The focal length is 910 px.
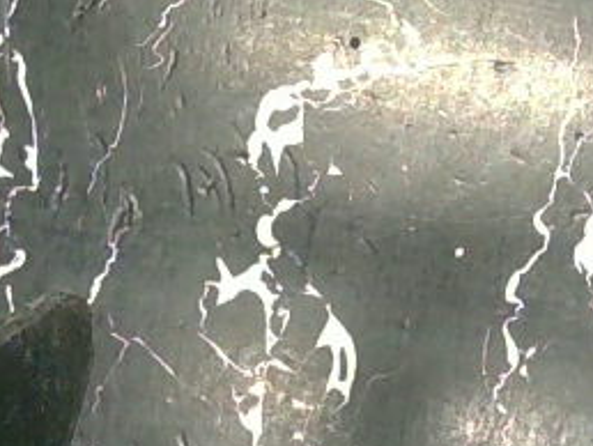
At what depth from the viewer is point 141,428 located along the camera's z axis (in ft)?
0.983

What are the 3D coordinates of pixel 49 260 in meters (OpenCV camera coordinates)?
(-0.078, 0.012, 0.300)

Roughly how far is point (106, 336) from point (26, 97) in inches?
3.16

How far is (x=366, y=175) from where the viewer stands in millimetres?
284

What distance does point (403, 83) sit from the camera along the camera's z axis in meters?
0.280

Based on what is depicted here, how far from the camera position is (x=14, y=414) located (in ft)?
0.401

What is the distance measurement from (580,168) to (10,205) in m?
0.181

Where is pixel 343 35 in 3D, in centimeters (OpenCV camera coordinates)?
(1.5, -5.9, 28.2)

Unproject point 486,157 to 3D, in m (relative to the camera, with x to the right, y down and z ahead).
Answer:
(0.060, -0.020, 0.278)

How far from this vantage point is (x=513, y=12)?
0.899 ft

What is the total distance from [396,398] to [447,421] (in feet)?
0.058

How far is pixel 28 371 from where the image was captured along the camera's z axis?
5.02 inches

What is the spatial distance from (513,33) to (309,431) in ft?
0.464

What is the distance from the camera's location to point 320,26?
0.283 meters

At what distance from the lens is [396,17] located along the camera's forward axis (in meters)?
0.279

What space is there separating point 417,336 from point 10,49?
158 millimetres

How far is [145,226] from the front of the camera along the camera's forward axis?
0.968 feet
